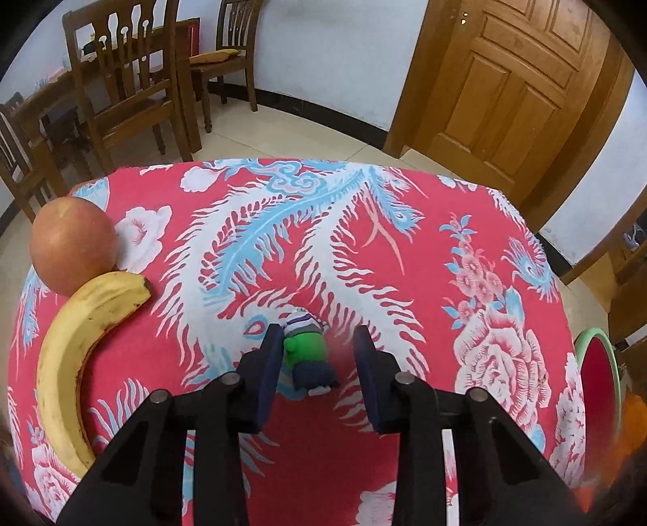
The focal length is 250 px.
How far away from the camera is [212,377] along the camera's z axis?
117mm

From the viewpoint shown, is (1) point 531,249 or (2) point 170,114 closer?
(1) point 531,249

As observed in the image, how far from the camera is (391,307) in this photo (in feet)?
0.507

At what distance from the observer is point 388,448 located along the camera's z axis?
0.352 feet

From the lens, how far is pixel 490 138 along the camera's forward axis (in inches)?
38.89

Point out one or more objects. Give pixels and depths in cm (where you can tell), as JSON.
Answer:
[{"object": "red flowered tablecloth", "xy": [404, 227], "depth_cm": 19.5}, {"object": "banana", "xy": [81, 348]}, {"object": "wooden door", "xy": [518, 89]}, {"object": "apple", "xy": [73, 247]}]

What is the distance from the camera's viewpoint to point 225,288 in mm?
145

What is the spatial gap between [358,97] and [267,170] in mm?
1265

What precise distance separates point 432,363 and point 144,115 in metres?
1.038

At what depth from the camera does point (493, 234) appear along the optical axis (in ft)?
0.699

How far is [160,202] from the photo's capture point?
177mm

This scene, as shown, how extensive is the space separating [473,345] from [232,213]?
0.663ft

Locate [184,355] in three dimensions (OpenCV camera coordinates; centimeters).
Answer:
(-7.8, 4.9, 12.0)

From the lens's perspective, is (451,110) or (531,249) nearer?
(531,249)

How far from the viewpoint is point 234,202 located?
7.30 inches

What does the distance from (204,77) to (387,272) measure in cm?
142.5

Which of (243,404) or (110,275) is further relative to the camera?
(110,275)

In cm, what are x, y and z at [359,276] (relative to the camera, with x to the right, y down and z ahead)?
(2.5, 0.6, 16.4)
